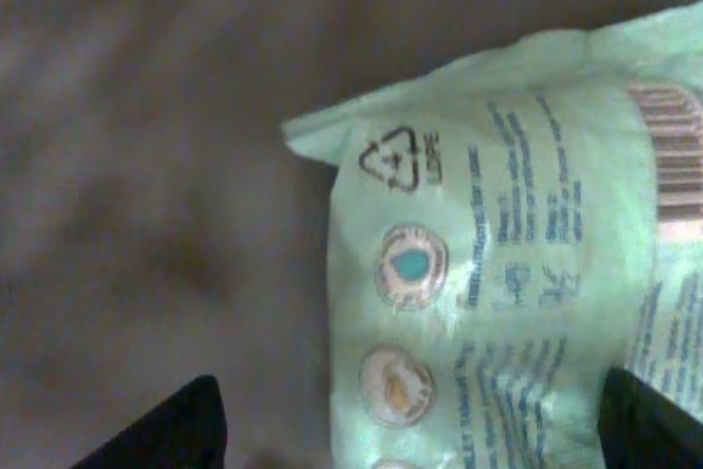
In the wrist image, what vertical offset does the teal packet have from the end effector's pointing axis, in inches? Approximately 1.3 inches up.
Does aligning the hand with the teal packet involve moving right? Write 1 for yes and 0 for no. 1
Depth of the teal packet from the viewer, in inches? The teal packet sits about 3.4 inches away.
